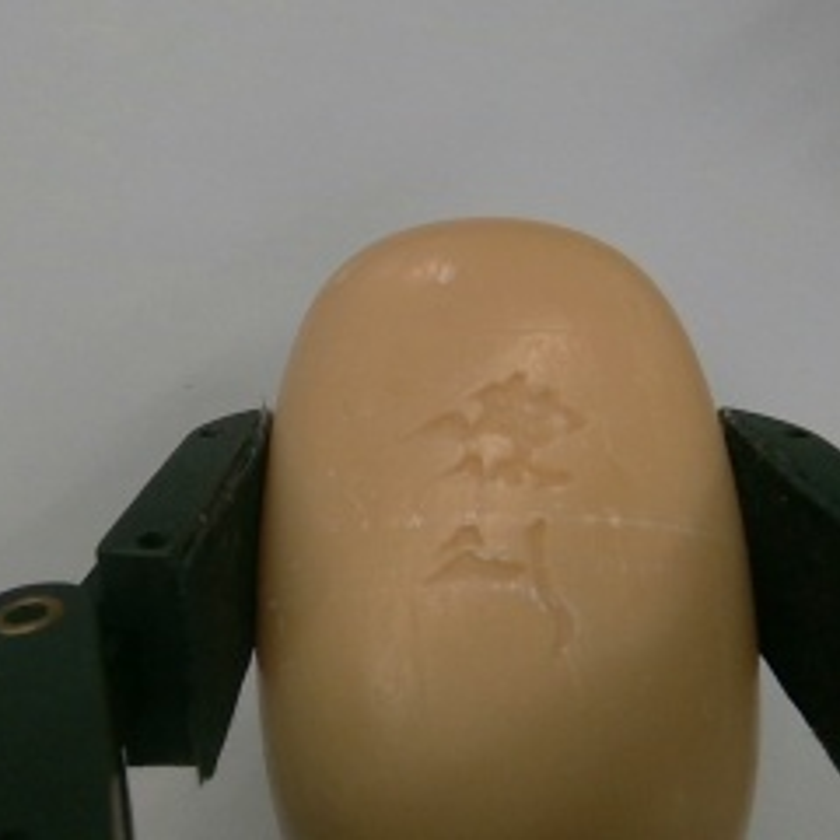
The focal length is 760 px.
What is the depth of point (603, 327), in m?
0.086
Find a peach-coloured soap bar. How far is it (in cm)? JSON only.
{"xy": [509, 652], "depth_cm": 7.1}
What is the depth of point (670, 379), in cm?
8.6
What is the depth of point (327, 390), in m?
0.086
